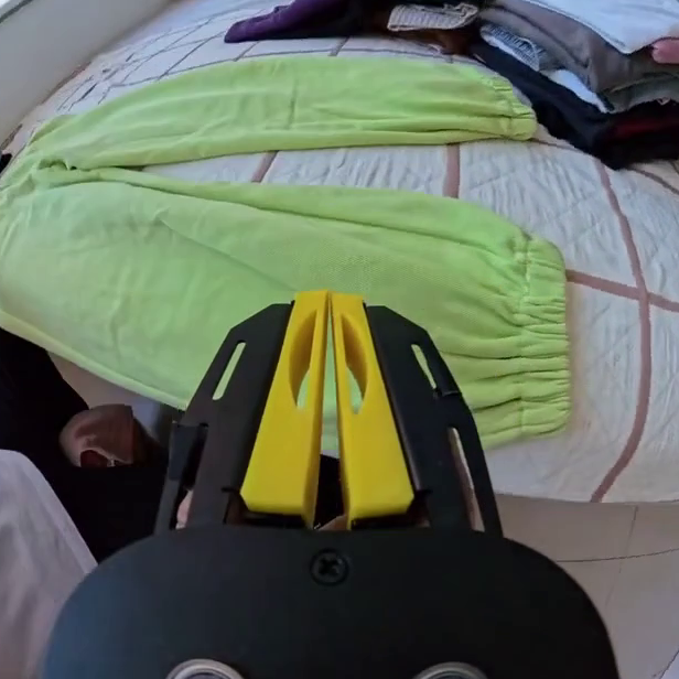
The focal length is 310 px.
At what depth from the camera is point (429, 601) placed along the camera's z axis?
40 mm

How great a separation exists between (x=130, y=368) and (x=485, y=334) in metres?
0.325

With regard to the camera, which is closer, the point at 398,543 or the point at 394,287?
the point at 398,543

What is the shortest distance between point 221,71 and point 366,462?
1.739 ft

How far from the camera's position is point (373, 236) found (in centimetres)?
23.4

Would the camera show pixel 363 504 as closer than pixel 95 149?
Yes

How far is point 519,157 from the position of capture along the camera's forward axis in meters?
0.262

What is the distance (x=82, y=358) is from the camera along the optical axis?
0.296 m

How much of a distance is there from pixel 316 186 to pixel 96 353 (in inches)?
11.67

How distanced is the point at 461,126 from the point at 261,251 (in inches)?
9.57

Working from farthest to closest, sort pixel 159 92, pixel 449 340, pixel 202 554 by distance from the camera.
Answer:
1. pixel 159 92
2. pixel 449 340
3. pixel 202 554

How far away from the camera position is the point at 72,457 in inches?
16.63

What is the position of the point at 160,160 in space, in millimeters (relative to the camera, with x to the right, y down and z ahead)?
(-219, -219, 302)

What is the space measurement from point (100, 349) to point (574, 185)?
1.768 feet

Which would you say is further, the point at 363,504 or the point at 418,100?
the point at 418,100

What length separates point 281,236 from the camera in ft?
0.756

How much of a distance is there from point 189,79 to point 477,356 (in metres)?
0.535

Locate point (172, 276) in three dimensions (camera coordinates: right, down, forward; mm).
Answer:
(-152, -57, 252)

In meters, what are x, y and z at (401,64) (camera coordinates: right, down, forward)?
(0.074, -0.326, 0.274)

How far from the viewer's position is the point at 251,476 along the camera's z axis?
63 mm

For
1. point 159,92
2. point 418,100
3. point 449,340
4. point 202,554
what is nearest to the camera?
point 202,554

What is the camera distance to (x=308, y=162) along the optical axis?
0.905 feet

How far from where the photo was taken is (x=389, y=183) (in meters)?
0.256
